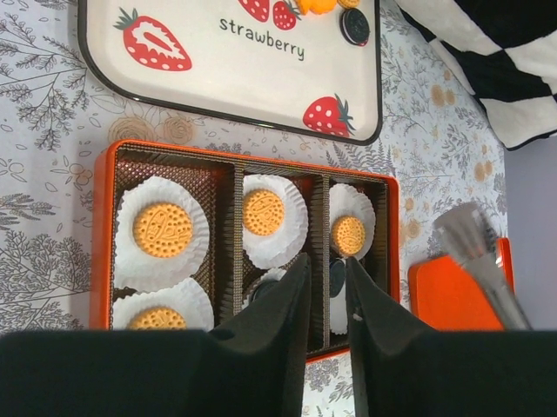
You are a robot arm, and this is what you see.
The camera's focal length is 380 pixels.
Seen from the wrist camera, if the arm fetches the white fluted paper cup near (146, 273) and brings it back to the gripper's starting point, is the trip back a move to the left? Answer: no
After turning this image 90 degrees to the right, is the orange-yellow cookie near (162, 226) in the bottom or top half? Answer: top
